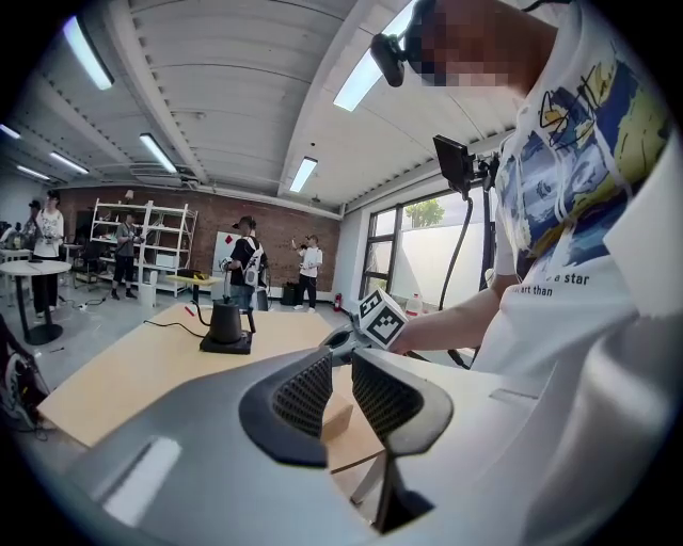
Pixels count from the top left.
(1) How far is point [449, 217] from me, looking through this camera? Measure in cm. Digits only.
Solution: 215.3
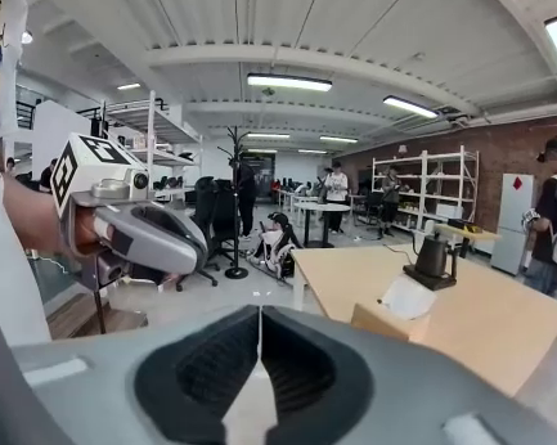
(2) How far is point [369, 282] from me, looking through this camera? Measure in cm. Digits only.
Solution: 74.2
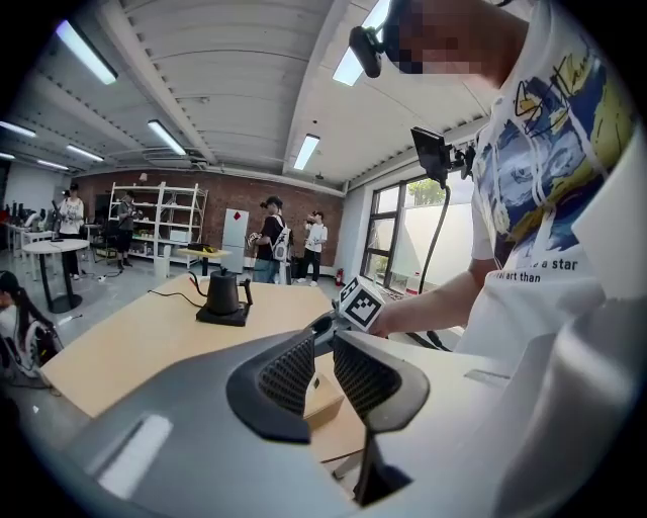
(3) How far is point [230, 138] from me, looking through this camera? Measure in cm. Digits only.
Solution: 224.2
